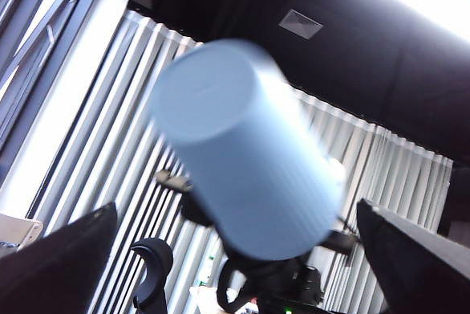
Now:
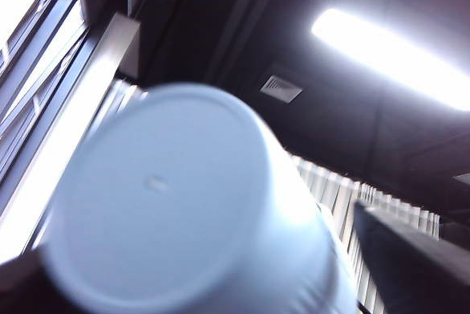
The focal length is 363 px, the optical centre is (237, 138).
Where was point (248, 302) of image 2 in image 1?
moved
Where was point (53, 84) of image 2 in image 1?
[65, 14]
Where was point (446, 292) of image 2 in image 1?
on the gripper
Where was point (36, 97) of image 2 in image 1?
[50, 27]
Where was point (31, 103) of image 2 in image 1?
[45, 32]
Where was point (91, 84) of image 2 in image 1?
[103, 14]
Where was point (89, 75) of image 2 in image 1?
[101, 4]
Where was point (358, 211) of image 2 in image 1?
on the gripper
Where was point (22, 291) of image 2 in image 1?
on the gripper
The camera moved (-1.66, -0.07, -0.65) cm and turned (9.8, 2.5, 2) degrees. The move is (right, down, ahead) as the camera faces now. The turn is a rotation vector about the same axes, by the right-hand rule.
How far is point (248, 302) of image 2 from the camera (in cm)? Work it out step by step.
Same point in image 1: it moved, so can't triangulate
Depth ≈ 7.1 cm
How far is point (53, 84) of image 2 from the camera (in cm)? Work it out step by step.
Same point in image 1: (65, 14)
Lens distortion: small
Corrected for the turn = (65, 14) rotated by (-9.8, -2.5, -2) degrees = (50, 84)
Shift in x = 50 - 53 = -3 px, too small to triangulate
Depth ≈ 237.9 cm
